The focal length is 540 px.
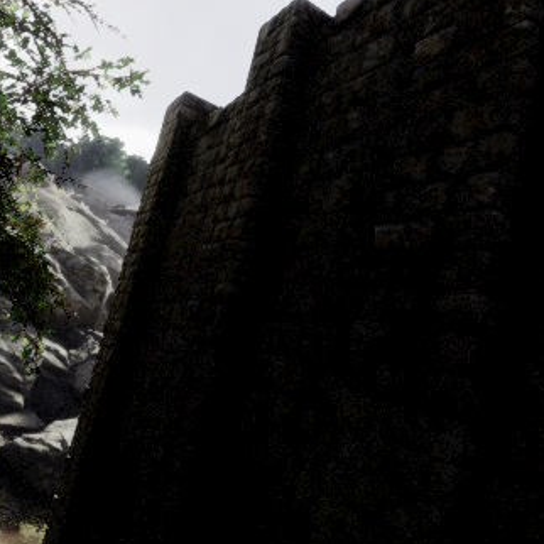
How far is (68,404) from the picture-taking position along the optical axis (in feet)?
79.4

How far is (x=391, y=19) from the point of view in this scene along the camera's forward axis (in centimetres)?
712

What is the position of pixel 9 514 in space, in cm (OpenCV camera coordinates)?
(-811, 750, 1599)

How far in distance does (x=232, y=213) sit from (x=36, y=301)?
3.19 metres

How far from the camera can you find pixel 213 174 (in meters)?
10.9

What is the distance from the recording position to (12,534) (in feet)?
49.2

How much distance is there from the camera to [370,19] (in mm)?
7537

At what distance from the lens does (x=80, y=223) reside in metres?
49.9

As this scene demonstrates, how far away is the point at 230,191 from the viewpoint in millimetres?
8814

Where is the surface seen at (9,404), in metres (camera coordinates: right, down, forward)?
(-10.68, 5.41, 21.37)

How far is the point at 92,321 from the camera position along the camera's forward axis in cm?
2858

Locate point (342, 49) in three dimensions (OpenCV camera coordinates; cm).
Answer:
(99, -313, 795)

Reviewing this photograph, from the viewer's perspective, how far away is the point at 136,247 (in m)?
12.8
